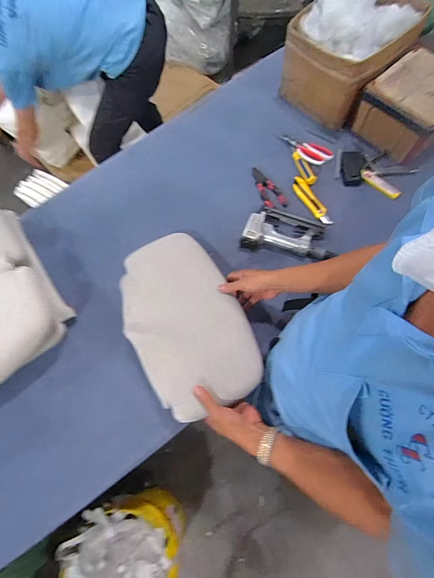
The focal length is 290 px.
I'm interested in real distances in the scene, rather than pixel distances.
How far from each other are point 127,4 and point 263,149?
28.89 inches

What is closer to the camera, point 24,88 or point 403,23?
point 403,23

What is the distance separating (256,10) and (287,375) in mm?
2117

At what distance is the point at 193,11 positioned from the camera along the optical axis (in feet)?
6.385

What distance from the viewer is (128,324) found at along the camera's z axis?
2.116ft

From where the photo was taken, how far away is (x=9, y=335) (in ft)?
1.979

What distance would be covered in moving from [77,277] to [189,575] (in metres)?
1.217

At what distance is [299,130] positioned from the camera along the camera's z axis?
2.897 ft

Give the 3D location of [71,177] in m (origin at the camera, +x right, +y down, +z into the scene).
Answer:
(-0.910, -0.697, 1.824)

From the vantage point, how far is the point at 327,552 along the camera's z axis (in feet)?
3.894

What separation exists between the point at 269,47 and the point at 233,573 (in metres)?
3.203

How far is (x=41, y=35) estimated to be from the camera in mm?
1029

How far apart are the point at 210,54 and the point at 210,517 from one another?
2.710 m

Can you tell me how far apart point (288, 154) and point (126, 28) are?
753 millimetres

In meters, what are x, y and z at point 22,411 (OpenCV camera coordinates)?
(-0.444, 0.280, 0.666)

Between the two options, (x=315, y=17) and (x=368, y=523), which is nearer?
(x=368, y=523)

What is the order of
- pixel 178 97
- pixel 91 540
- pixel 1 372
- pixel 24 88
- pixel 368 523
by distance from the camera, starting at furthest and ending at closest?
pixel 178 97 → pixel 24 88 → pixel 91 540 → pixel 1 372 → pixel 368 523

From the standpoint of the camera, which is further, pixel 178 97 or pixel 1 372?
pixel 178 97

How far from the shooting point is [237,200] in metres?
0.825

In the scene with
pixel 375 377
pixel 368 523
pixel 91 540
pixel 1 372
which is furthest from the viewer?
pixel 91 540

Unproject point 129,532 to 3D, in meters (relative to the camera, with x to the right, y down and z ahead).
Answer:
(-0.265, 0.738, 0.882)

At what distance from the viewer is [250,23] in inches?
79.65

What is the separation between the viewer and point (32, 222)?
2.821 feet
